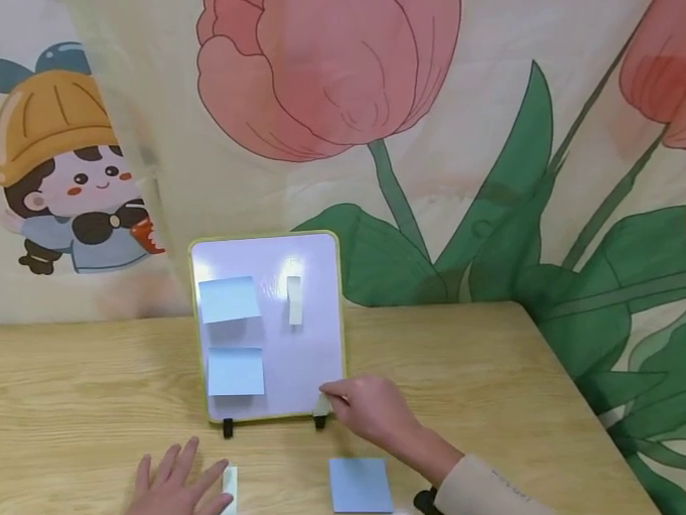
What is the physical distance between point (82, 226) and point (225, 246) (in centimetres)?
22.7

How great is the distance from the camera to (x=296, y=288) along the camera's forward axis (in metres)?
0.656

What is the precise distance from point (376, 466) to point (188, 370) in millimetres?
338

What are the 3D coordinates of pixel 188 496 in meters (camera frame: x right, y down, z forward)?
(-0.180, 0.312, 0.525)

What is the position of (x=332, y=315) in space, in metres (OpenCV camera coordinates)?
(-0.016, 0.092, 0.680)

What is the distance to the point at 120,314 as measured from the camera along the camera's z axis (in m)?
0.810

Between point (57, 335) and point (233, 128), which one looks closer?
point (233, 128)

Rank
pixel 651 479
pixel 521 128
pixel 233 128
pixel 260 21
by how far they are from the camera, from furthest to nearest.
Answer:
pixel 651 479
pixel 521 128
pixel 233 128
pixel 260 21

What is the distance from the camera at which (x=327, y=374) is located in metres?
0.689

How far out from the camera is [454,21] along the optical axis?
1.691ft

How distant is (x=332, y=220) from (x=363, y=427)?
34.4 cm

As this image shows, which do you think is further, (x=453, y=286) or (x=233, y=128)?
(x=453, y=286)

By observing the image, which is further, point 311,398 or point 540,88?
point 311,398

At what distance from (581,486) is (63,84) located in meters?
0.881

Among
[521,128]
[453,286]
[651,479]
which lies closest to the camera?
[521,128]

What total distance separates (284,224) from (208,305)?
179 mm

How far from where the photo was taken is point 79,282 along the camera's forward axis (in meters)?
0.721

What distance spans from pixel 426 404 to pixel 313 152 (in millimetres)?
464

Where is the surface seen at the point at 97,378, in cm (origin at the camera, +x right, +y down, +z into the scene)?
(-39.9, 22.1, 72.0)

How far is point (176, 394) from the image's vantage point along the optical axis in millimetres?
721

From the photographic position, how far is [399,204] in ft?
2.341

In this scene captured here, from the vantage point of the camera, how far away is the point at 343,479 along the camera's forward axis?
0.643m

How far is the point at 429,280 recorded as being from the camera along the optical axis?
0.865 metres
